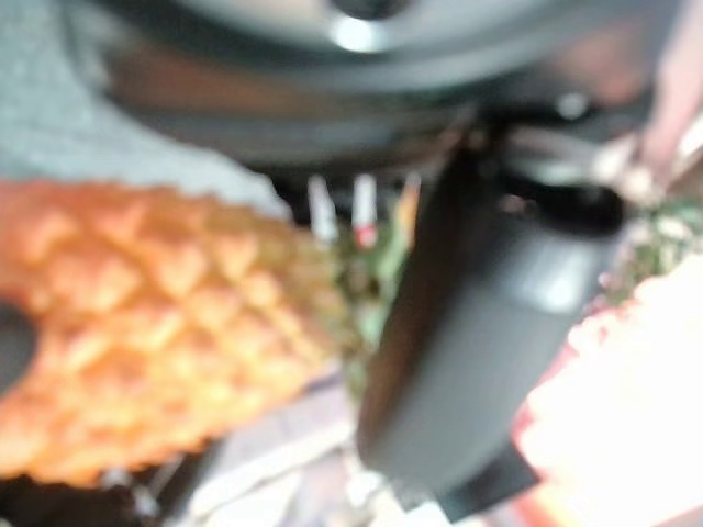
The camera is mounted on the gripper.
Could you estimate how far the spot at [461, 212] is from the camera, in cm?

4.8

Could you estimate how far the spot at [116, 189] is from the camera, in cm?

9.2

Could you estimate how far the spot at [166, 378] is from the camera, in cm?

9.1

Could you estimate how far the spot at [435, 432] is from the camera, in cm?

6.7

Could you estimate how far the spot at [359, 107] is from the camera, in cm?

4.6

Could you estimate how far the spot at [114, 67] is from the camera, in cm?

4.4

